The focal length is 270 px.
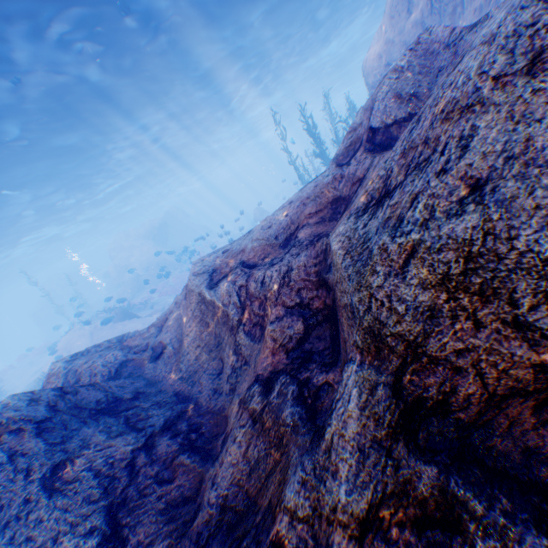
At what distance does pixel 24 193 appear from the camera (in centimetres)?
1897

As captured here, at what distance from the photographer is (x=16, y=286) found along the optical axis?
53781 millimetres

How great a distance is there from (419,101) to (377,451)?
13.8ft

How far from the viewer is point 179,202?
235ft

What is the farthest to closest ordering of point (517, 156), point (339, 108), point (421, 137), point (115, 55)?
point (339, 108), point (115, 55), point (421, 137), point (517, 156)

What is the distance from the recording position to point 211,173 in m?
56.3

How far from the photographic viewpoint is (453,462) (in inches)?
66.5

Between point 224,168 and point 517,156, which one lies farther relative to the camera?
point 224,168

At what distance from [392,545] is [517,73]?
2801 millimetres

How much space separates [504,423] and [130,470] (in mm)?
3564

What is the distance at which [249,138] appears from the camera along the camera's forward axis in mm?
44062

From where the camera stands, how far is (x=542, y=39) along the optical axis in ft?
5.08

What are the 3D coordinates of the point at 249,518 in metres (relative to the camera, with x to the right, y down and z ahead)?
(-0.20, 1.97, 2.21)

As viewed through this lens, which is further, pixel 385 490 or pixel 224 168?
pixel 224 168

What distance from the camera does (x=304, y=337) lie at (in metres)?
3.07

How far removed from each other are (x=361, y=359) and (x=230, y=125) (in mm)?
34760

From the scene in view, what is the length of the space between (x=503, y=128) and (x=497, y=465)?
200 cm

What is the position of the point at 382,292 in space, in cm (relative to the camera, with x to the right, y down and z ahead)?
(74, 13, 187)

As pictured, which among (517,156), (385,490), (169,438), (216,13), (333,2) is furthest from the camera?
(333,2)

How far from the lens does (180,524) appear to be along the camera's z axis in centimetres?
257

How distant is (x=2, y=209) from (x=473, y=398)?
2761cm

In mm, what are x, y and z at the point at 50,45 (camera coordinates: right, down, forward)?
(-7880, -8061, 9680)

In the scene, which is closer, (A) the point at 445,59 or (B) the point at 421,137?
(B) the point at 421,137
